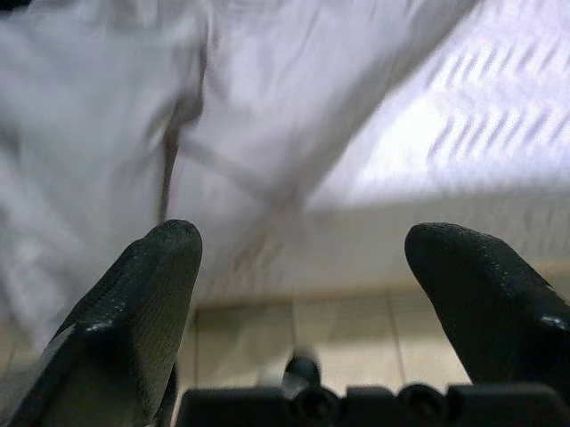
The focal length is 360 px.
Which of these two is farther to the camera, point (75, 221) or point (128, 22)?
point (128, 22)

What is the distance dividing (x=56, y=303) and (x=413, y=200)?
0.884ft

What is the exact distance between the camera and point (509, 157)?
0.927ft

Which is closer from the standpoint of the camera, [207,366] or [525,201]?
[525,201]

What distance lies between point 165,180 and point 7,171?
10.4cm

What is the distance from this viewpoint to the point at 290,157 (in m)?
0.25

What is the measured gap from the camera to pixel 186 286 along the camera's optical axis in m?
0.09

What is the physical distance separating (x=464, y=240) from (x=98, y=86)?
0.843ft

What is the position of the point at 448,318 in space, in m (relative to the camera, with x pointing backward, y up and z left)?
(-0.086, -0.026, -0.039)

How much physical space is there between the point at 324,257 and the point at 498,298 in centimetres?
26.8

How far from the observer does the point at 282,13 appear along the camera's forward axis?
11.69 inches

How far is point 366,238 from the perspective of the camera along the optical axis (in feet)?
1.02

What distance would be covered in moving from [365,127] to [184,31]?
0.553ft

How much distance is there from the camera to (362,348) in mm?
643

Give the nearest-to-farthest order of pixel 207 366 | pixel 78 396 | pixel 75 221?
pixel 78 396, pixel 75 221, pixel 207 366

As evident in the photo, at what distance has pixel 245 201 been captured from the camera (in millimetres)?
252

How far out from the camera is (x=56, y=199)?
9.11 inches

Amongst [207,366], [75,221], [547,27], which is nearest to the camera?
[75,221]

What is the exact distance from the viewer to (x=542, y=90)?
296mm

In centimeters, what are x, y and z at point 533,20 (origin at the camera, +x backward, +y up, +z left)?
(-32.8, 17.4, -22.4)

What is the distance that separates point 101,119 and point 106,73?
4.3cm

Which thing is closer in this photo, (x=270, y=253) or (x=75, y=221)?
(x=75, y=221)

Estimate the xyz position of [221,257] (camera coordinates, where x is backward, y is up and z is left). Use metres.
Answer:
(-0.274, -0.035, 0.049)
